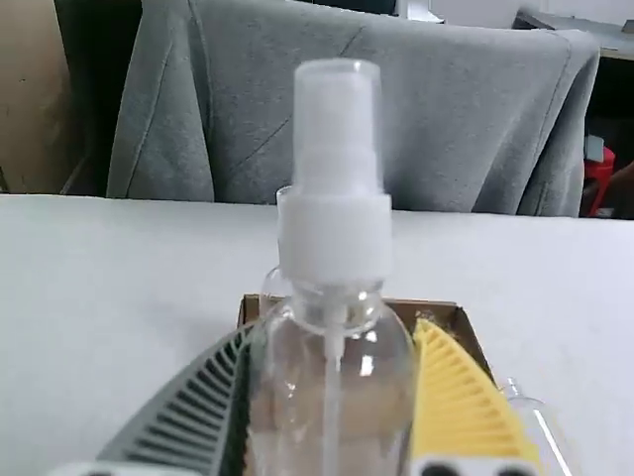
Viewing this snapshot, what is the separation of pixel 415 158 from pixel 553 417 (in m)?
0.325

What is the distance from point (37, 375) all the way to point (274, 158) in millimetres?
336

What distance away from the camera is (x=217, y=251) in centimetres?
42.2

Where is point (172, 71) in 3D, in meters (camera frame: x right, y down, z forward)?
(-0.152, -0.177, 0.472)

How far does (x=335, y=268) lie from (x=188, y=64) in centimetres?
44.1

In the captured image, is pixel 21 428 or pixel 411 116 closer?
pixel 21 428

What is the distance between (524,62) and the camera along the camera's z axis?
1.554ft

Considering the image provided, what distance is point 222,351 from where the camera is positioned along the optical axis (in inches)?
4.11

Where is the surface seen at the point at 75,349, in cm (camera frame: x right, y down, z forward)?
(-17.3, 7.8, 32.2)

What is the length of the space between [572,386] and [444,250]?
0.167 metres

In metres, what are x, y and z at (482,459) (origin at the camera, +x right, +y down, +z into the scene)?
(0.028, 0.037, 0.077)

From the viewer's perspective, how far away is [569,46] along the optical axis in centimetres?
47.3

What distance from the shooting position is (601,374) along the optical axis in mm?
338

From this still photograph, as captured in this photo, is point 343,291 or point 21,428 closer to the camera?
point 343,291

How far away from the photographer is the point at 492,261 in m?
0.442

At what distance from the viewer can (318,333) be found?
0.100 m

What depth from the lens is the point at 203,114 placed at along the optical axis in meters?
0.521

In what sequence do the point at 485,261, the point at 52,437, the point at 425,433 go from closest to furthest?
the point at 425,433, the point at 52,437, the point at 485,261

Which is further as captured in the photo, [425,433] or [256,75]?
[256,75]

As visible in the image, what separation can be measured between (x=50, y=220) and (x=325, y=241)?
0.432 meters

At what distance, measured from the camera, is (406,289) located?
0.403 metres

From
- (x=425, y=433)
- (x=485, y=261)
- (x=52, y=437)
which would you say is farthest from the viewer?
(x=485, y=261)

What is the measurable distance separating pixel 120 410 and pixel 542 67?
1.657 feet
